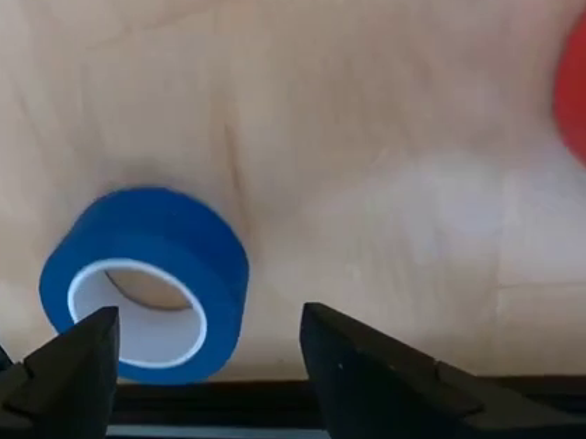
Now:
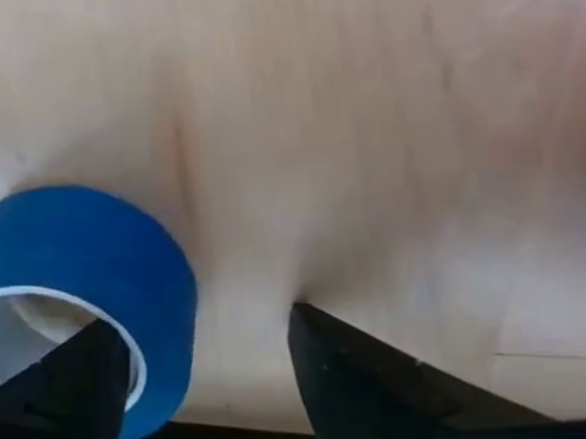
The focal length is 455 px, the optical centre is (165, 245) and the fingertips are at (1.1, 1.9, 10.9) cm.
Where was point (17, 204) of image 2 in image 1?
[109, 203]
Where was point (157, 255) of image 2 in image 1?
[214, 235]
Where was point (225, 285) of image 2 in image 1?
[271, 257]
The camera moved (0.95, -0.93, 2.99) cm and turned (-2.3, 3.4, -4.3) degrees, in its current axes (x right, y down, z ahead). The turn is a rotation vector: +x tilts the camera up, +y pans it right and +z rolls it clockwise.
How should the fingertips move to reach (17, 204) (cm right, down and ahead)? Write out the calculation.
Match in image 1: (109, 203)
Lens distortion: small
Without the rotation = (109, 203) rotated by (2.3, -3.4, 4.3) degrees = (85, 179)
Shift in x = 85 - 17 = 68 px
Pixels from centre = 85 - 165 = -80 px
Depth = (focal length × move right - pixels from centre × move ahead) / shift = (455 × 0.95 - (-80) × 2.99) / 68 = (432.25 - (-239.2)) / 68 = 671.45 / 68 = 9.9 cm
Right of the camera = (x - centre x) × depth / focal length = (17 - 165) × 9.9 / 455 = -3.2 cm
Down from the camera = (y - centre y) × depth / focal length = (204 - 245) × 9.9 / 455 = -0.9 cm
From the fingertips = (right, down, depth) - fingertips = (-3.2, -0.9, 9.9) - (1.1, 1.9, 10.9) = (-4.3, -2.8, -1.0) cm
Would the fingertips close on that exact spot? no
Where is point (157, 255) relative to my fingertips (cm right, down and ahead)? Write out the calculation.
Match in image 1: (214, 235)
Lens distortion: small
Without the rotation = (214, 235) rotated by (2.3, -3.4, 4.3) degrees = (188, 219)
Shift in y = 219 - 255 = -36 px
Pixels from centre = 219 - 245 = -26 px
Depth = (focal length × move down - pixels from centre × move ahead) / shift = (455 × (-0.93) - (-26) × 2.99) / (-36) = (-423.15 - (-77.74)) / (-36) = -345.41 / (-36) = 9.6 cm
Right of the camera = (x - centre x) × depth / focal length = (157 - 165) × 9.6 / 455 = -0.2 cm
Down from the camera = (y - centre y) × depth / focal length = (255 - 245) × 9.6 / 455 = 0.2 cm
From the fingertips = (right, down, depth) - fingertips = (-0.2, 0.2, 9.6) - (1.1, 1.9, 10.9) = (-1.3, -1.7, -1.3) cm
Would the fingertips close on that exact spot? no
